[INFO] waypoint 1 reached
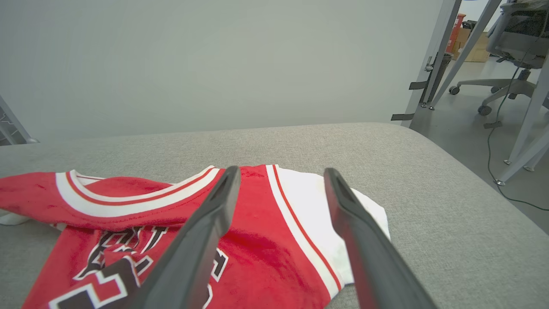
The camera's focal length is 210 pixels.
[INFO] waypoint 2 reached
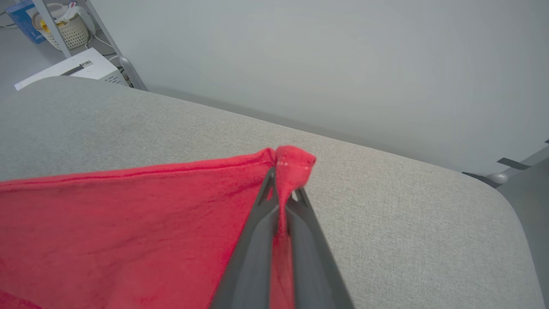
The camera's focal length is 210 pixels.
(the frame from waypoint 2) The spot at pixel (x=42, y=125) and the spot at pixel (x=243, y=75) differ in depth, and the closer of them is the spot at pixel (x=42, y=125).
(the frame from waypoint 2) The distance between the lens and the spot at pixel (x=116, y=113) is 38cm.
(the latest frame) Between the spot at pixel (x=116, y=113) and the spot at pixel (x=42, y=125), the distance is 13cm.
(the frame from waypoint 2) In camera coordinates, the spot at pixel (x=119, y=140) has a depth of 34cm.
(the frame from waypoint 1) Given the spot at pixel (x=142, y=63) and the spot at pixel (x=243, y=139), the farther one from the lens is the spot at pixel (x=142, y=63).
